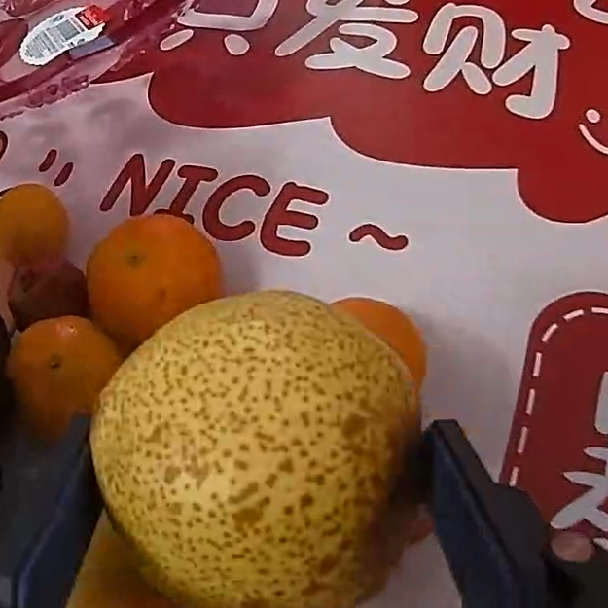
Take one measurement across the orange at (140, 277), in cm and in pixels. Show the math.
Physical span ≈ 4.5 cm
Edge pixels: (91, 308), (206, 237)
Span in the image = √((206 - 91)² + (308 - 237)²) = 135 px
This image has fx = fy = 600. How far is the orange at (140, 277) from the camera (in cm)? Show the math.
Distance = focal length · physical span / span in the image = 600 · 4.5 / 135 = 20.0 cm
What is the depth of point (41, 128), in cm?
27.8
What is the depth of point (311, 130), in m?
0.25
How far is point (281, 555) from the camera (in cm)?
8.3
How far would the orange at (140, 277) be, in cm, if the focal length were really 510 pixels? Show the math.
Distance = focal length · physical span / span in the image = 510 · 4.5 / 135 = 17.0 cm
